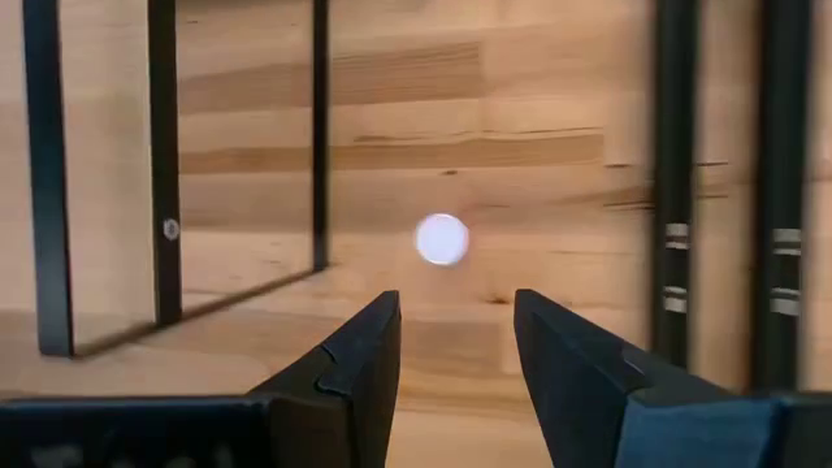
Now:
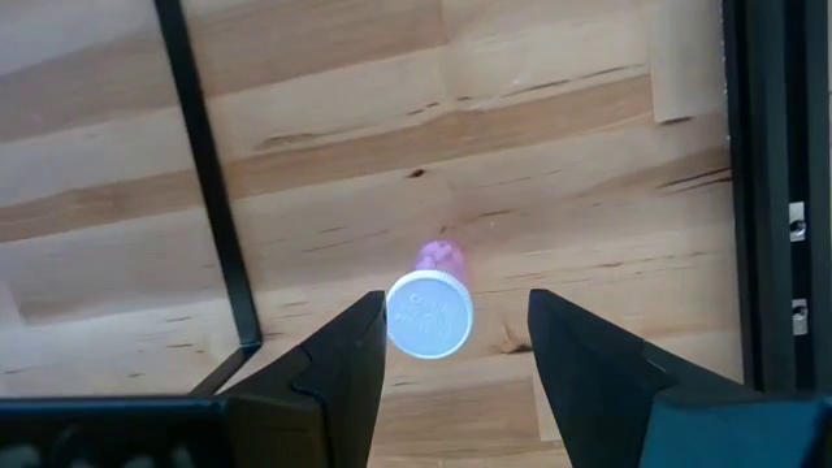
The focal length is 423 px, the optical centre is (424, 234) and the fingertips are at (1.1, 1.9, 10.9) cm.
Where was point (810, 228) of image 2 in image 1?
[690, 246]
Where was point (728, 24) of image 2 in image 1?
[652, 112]
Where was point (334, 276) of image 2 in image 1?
[382, 230]
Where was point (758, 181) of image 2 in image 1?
[661, 210]
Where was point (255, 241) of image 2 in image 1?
[337, 199]
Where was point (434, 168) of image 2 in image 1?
[461, 171]
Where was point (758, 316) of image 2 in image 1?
[656, 299]
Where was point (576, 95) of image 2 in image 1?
[557, 140]
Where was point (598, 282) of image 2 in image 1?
[555, 263]
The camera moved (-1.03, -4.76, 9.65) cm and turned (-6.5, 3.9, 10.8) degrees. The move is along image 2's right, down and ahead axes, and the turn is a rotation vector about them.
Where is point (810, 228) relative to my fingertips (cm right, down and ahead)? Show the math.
In image 1: (690, 246)
Lens distortion: small
Corrected for the turn = (690, 246) rotated by (6.5, -3.9, -10.8) degrees = (647, 153)
Shift in x = 647 - 810 = -163 px
Pixels from centre = 647 - 424 = 223 px
Depth = (focal length × move right - pixels from centre × move ahead) / shift = (423 × (-1.03) - 223 × 9.65) / (-163) = (-435.69 - 2151.95) / (-163) = -2587.64 / (-163) = 15.9 cm
Right of the camera ≈ 14.7 cm
Down from the camera ≈ -0.2 cm
From the fingertips = (right, down, depth) - fingertips = (14.7, -0.2, 15.9) - (1.1, 1.9, 10.9) = (13.6, -2.1, 5.0) cm
Between the fingers? no
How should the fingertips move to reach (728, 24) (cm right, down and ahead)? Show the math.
In image 1: (652, 112)
Lens distortion: small
Corrected for the turn = (652, 112) rotated by (6.5, -3.9, -10.8) degrees = (594, 24)
Shift in x = 594 - 728 = -134 px
Pixels from centre = 594 - 424 = 170 px
Depth = (focal length × move right - pixels from centre × move ahead) / shift = (423 × (-1.03) - 170 × 9.65) / (-134) = (-435.69 - 1640.5) / (-134) = -2076.19 / (-134) = 15.5 cm
Right of the camera ≈ 11.3 cm
Down from the camera ≈ -7.8 cm
From the fingertips = (right, down, depth) - fingertips = (11.3, -7.8, 15.5) - (1.1, 1.9, 10.9) = (10.2, -9.7, 4.6) cm
Between the fingers? no
